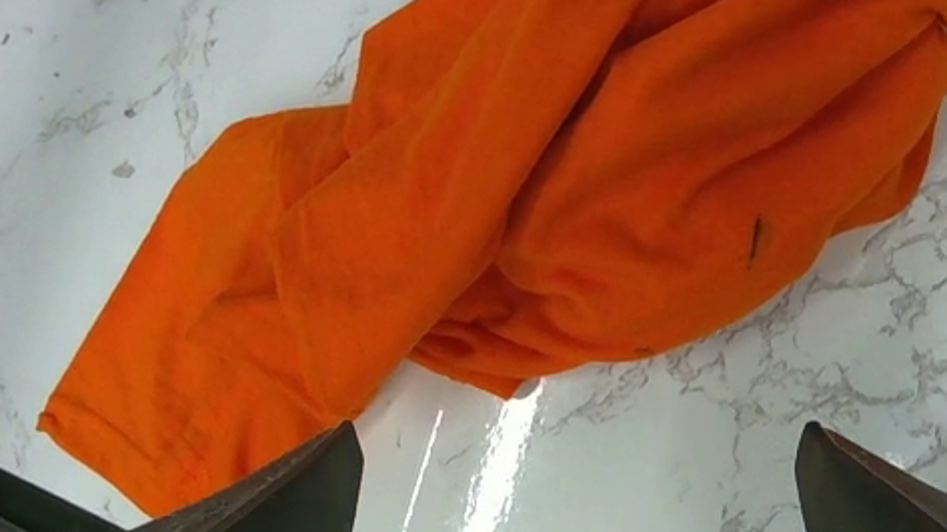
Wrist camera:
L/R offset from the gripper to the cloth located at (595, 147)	0.2 inches to the right
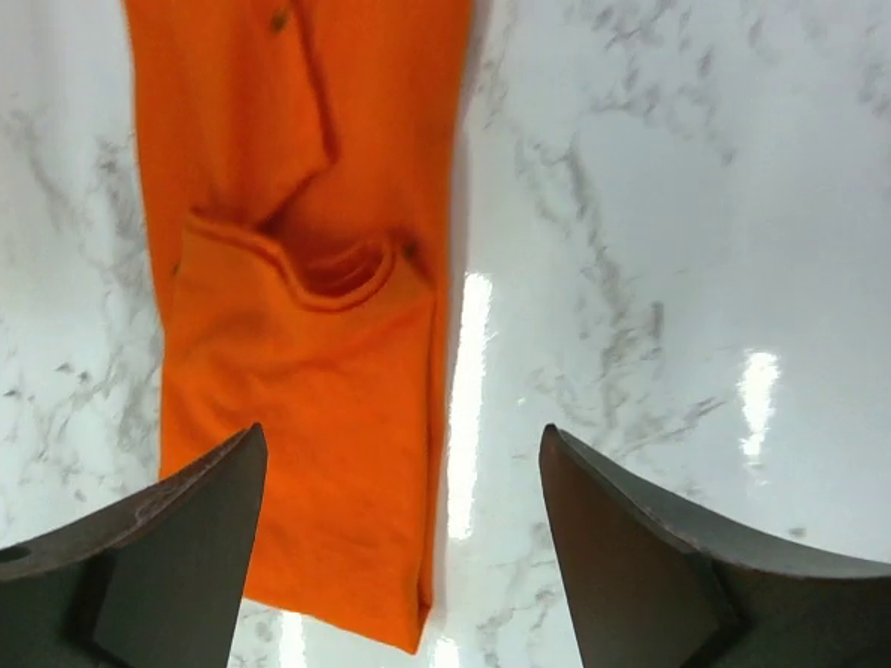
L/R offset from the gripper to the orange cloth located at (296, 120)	1.8 inches to the left
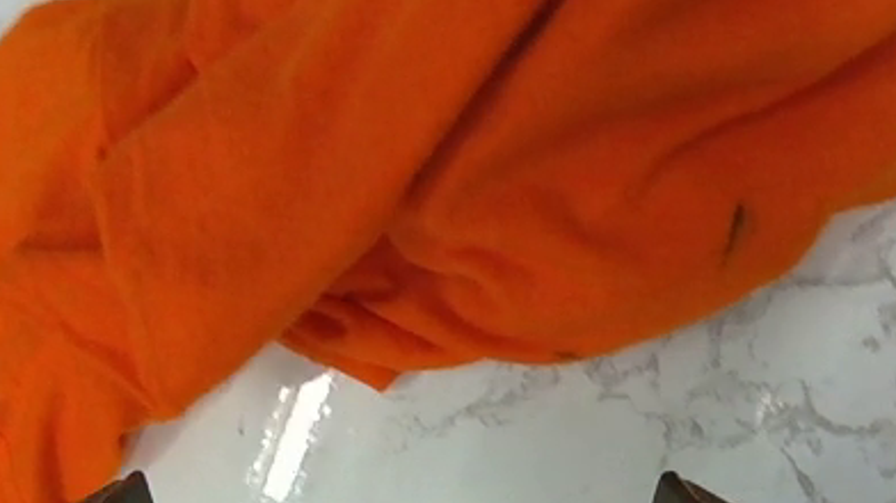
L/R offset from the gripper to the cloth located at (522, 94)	1.0 inches to the right
